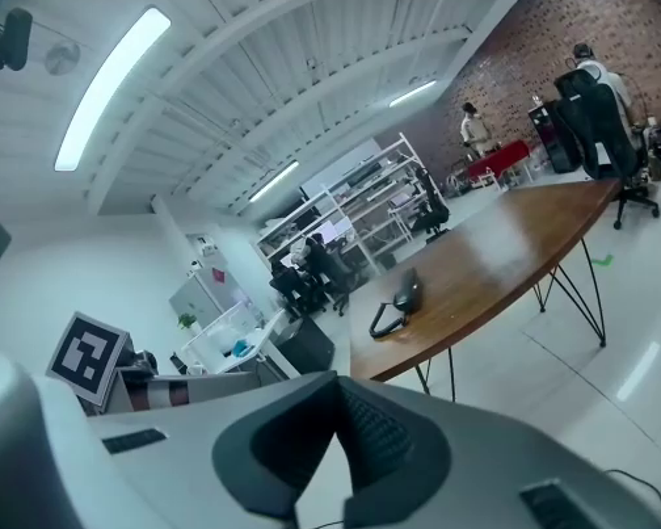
From the viewpoint of this photo, the telephone seen at (408,290) is 0.5 m away.
The estimated depth of the point at (463,372) from the camera is 0.8 m.
Between the point at (408,105) and the point at (500,138), the lens is nearest to the point at (500,138).
Going straight from the point at (468,158) to the telephone seen at (408,290) covers 4.9 m.
The segment joining the point at (500,138) and the point at (463,372) has a length of 4.1 m.
